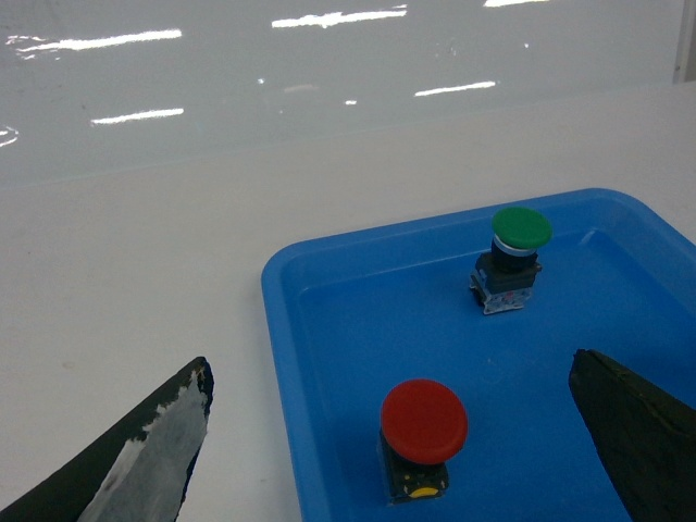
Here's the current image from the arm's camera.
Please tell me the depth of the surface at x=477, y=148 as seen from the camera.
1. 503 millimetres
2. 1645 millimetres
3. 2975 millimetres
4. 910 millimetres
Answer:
1.
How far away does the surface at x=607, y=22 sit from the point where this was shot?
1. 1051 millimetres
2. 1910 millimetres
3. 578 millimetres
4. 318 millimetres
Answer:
3.
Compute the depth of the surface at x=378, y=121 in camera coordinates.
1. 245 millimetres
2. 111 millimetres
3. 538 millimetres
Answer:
3.
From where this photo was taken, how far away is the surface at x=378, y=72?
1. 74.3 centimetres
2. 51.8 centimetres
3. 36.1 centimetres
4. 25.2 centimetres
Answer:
2.
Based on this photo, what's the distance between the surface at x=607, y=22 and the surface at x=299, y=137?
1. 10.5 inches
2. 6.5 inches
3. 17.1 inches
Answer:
3.
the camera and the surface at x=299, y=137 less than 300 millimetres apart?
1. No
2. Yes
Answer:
1.
